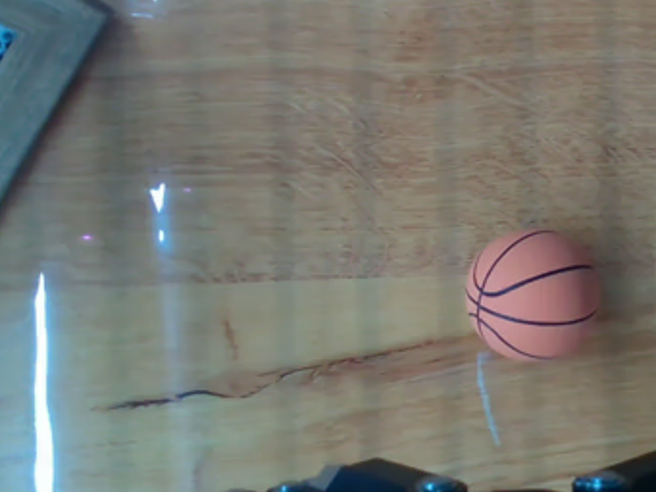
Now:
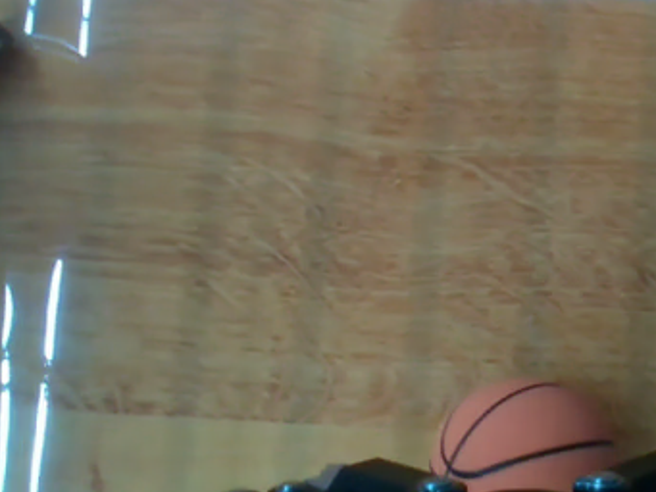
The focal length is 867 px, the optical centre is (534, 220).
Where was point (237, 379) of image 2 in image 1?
[319, 251]
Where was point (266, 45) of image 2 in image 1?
out of view
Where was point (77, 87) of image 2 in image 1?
[168, 44]
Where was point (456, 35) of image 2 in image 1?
out of view
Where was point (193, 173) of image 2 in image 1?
[265, 103]
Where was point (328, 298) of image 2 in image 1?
[377, 187]
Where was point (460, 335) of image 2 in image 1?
[477, 205]
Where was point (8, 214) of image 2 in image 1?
[132, 145]
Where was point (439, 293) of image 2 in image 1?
[458, 176]
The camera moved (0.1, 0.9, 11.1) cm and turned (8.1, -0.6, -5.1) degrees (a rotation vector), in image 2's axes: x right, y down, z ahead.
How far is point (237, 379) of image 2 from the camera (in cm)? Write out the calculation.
In image 1: (319, 251)
Lens distortion: small
Corrected for the turn = (319, 251) rotated by (-8.1, 0.6, 5.1) degrees = (318, 356)
Shift in x = 318 - 237 = 81 px
Pixels from centre = 318 - 534 = -216 px
Depth = (focal length * move right - pixels from centre * move ahead) / shift = (867 * 0.1 - (-216) * 11.1) / 81 = (86.7 - (-2397.6)) / 81 = 2484.3 / 81 = 30.7 cm
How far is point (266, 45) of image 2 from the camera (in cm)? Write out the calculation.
In image 1: out of view, so can't triangulate
Estimated depth: about 32.4 cm
